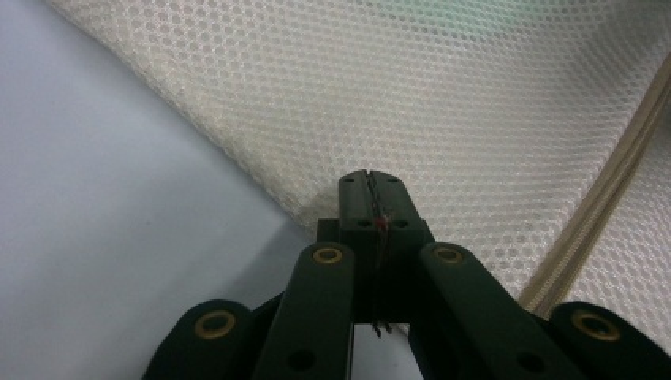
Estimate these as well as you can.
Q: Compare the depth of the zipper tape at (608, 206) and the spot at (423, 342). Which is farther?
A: the zipper tape at (608, 206)
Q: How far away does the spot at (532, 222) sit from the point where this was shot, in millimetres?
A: 117 mm
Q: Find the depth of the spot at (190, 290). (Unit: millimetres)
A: 102 mm
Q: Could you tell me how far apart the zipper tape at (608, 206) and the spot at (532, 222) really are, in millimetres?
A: 36 mm
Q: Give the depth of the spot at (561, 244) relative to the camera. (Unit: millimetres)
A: 117 mm
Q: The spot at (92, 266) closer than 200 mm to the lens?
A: yes
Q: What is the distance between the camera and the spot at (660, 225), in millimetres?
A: 128 mm
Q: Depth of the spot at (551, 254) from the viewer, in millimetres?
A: 116 mm
